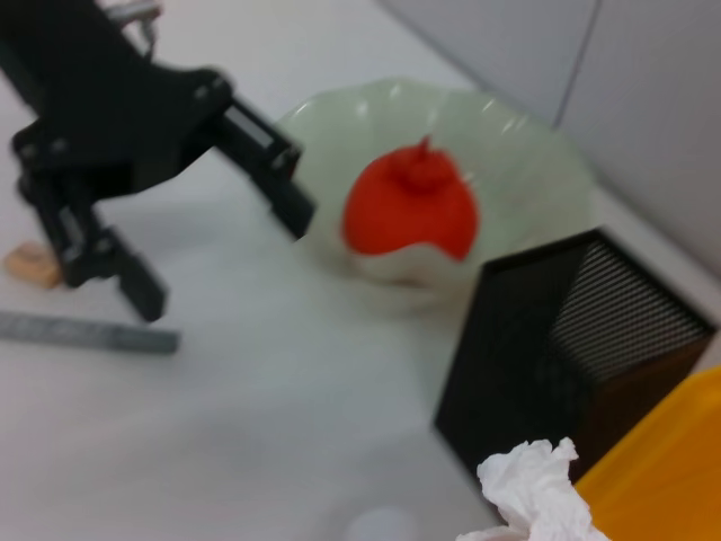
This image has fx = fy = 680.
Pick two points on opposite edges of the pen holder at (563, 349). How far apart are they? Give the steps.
Physical size ≈ 12.6 cm
Edges: (454, 452), (640, 266)
Apparent size = √((640 - 454)² + (452 - 266)²) = 263 px
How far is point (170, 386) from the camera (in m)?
0.359
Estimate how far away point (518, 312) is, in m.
0.273
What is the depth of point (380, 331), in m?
0.408
